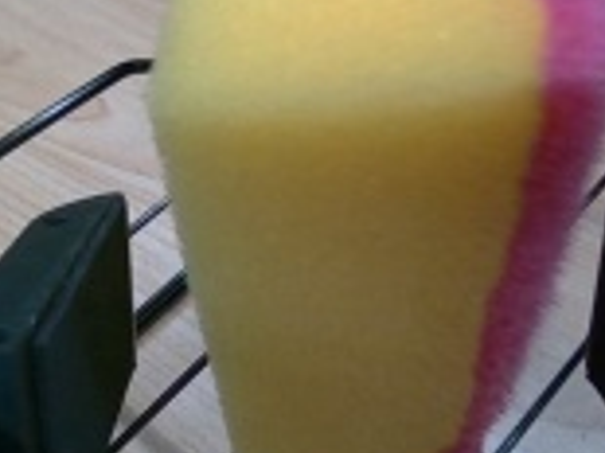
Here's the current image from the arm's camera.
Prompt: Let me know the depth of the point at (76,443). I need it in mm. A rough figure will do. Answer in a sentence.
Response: The camera is 81 mm from the point at (76,443).

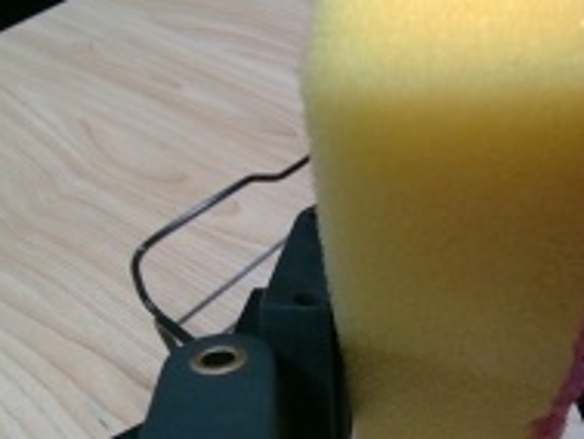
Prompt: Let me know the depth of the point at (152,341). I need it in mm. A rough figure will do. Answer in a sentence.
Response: The camera is 300 mm from the point at (152,341).

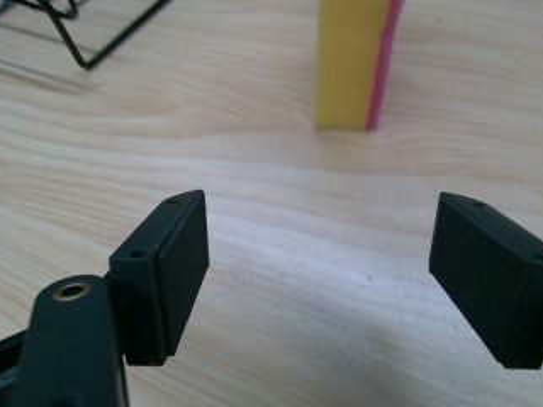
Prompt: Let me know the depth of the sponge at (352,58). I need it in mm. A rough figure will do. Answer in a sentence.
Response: The camera is 145 mm from the sponge at (352,58).

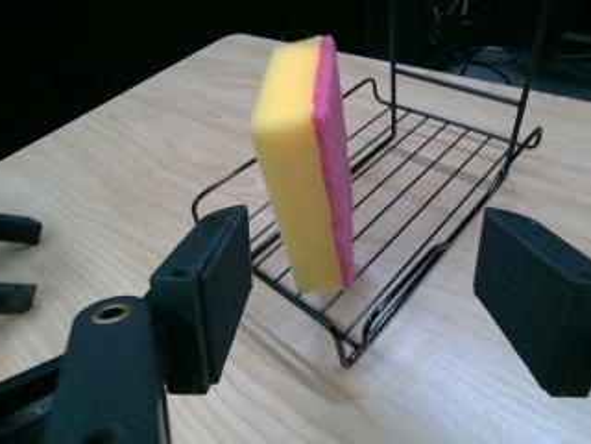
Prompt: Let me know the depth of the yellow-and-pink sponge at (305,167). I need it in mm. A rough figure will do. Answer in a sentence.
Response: The camera is 155 mm from the yellow-and-pink sponge at (305,167).

